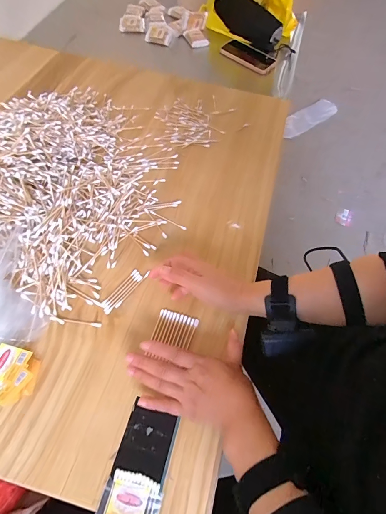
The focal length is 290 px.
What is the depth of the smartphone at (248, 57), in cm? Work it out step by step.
Opposite edges: (221, 46), (274, 66)
Physical size across the view ≈ 16.9 cm
Size in the image = √((274 - 221)² + (66 - 46)²) = 57 px
Depth = focal length · physical size / size in the image = 290 · 16.9 / 57 = 86.0 cm
